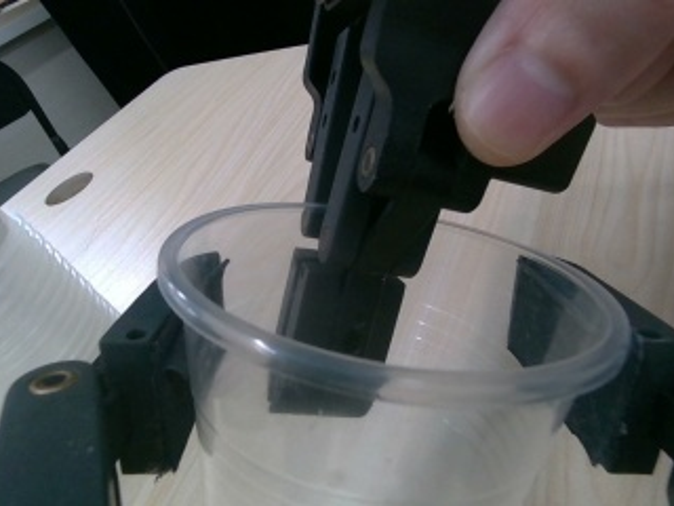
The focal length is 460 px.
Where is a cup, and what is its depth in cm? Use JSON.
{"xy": [428, 426], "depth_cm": 5.9}
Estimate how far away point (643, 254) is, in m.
0.183
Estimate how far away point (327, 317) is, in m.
0.102
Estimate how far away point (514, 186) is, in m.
0.235
